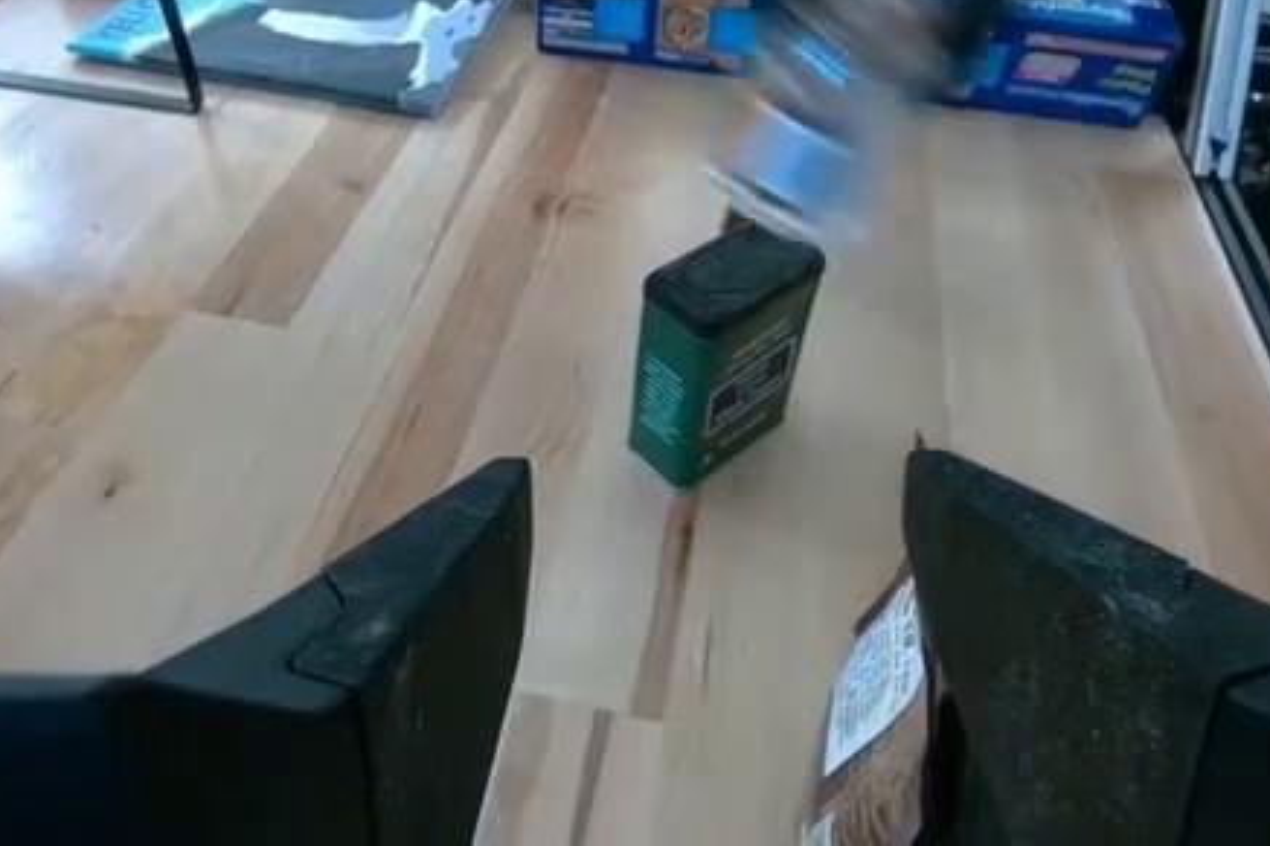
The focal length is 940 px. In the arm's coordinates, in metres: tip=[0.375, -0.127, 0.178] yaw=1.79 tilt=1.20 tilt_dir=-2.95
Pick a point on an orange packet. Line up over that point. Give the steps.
Orange packet: at (879, 702)
Going straight down, the gripper lands: below the picture
Error right in the picture ≈ 0.054 m
Error up in the picture ≈ 0.029 m
Picture right, in the arm's axes = (cos(yaw), sin(yaw)) = (cos(1.79), sin(1.79)) = (-0.217, 0.976)
Picture up, in the arm's axes = (-sin(yaw), cos(yaw)) = (-0.976, -0.217)
Move = error right × picture right + error up × picture up = 0.054 × (-0.217, 0.976) + 0.029 × (-0.976, -0.217) = (-0.040, 0.046) m
Target = tip + move = (0.375, -0.127) + (-0.040, 0.046) = (0.335, -0.081) m
Distance to move = √((-0.040)² + 0.046²) = 0.061 m
Lined up to begin with (within 0.02 m)? 0.061 ≥ 0.02, so no
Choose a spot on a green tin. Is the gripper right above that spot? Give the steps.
Green tin: at (725, 359)
Going straight down, the gripper lands: below the picture
Error right in the picture ≈ 0.030 m
Error up in the picture ≈ 0.145 m
Picture right, in the arm's axes = (cos(yaw), sin(yaw)) = (cos(1.79), sin(1.79)) = (-0.217, 0.976)
Picture up, in the arm's axes = (-sin(yaw), cos(yaw)) = (-0.976, -0.217)
Move = error right × picture right + error up × picture up = 0.030 × (-0.217, 0.976) + 0.145 × (-0.976, -0.217) = (-0.148, -0.002) m
Target = tip + move = (0.375, -0.127) + (-0.148, -0.002) = (0.227, -0.129) m
Distance to move = √((-0.148)² + (-0.002)²) = 0.148 m
Lined up (within 0.02 m)? 0.148 ≥ 0.02, so no
